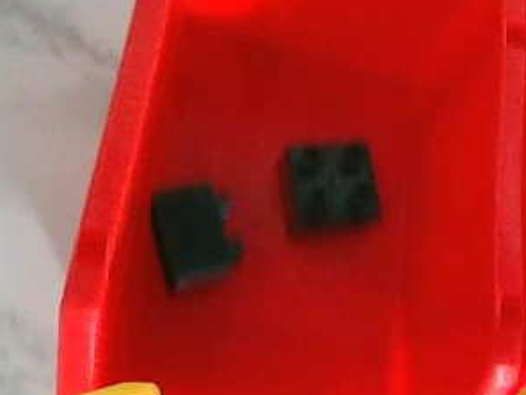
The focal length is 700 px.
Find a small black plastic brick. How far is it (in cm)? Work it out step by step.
Pixel: (187, 216)
Edge pixels: (182, 187), (208, 281)
Size in pixels = √((208 − 182)² + (281 − 187)²) = 98 px
Physical size ≈ 3.2 cm
Distance from the camera = focal length × physical size / size in pixels = 700 × 3.2 / 98 = 22.9 cm
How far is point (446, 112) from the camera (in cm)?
25.6
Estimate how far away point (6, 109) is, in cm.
25.2
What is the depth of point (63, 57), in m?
0.264
